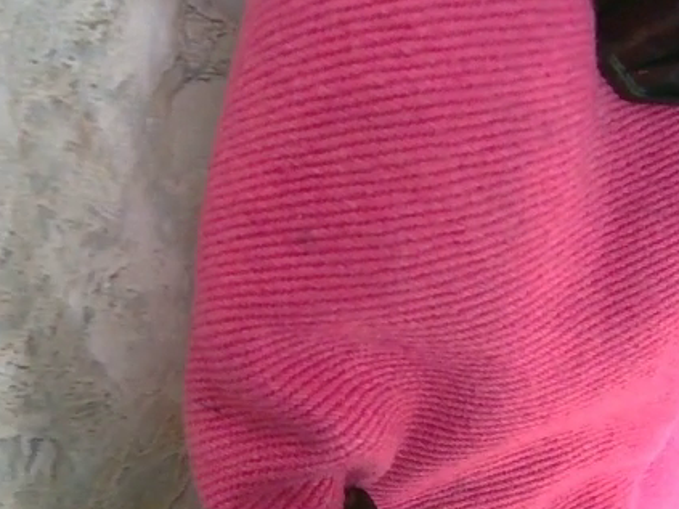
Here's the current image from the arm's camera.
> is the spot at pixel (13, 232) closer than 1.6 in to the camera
no
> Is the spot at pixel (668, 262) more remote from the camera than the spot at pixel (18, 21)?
yes
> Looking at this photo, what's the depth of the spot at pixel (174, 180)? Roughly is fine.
3 in
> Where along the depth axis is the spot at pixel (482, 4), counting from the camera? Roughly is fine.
3 in
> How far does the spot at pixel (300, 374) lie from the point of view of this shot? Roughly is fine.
3 in
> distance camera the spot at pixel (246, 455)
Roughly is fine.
3 in
